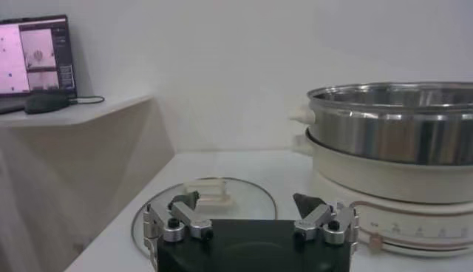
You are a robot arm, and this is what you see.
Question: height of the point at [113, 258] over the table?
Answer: Roughly 0.0 centimeters

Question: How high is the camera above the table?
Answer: Roughly 30.6 centimeters

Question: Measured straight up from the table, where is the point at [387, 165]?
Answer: Roughly 15.2 centimeters

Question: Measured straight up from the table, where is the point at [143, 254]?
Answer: Roughly 0.0 centimeters

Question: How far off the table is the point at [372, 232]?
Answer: Roughly 3.9 centimeters

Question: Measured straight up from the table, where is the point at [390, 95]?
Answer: Roughly 19.6 centimeters

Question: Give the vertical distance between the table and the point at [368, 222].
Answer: Roughly 5.2 centimeters

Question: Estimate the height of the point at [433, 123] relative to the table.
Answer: Roughly 21.1 centimeters

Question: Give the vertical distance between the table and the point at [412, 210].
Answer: Roughly 8.9 centimeters

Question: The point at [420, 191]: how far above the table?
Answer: Roughly 11.8 centimeters

